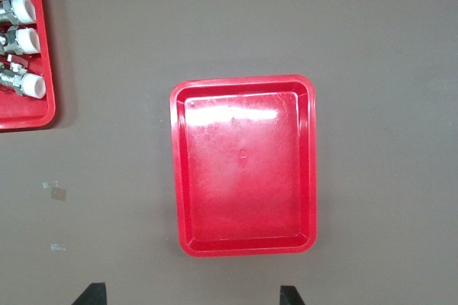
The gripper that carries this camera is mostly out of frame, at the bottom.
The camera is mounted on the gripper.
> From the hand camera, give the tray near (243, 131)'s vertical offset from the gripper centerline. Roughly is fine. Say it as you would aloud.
up by four inches
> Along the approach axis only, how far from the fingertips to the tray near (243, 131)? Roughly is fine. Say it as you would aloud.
sixteen inches
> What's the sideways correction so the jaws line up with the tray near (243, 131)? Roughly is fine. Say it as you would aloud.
right by three inches
